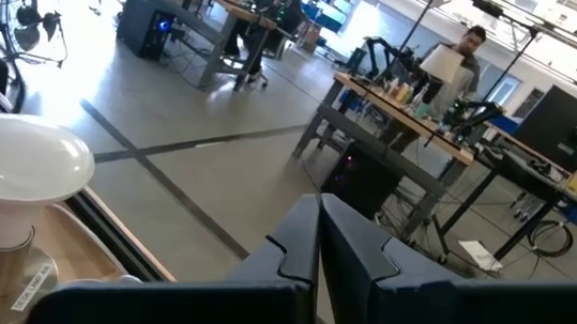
The spot at pixel x=551, y=243 and the spot at pixel x=198, y=209 differ in depth, and the closer of them is the spot at pixel x=198, y=209.
Depth comparison of the spot at pixel x=236, y=36 and the spot at pixel x=324, y=113: the farther is the spot at pixel x=236, y=36.
The spot at pixel x=360, y=169 is at a depth of 8.5 feet.
In camera coordinates, the spot at pixel x=574, y=34 has a depth of 12.1 feet.
Along the camera's viewing axis, the spot at pixel x=232, y=242 is 6.0 feet out.
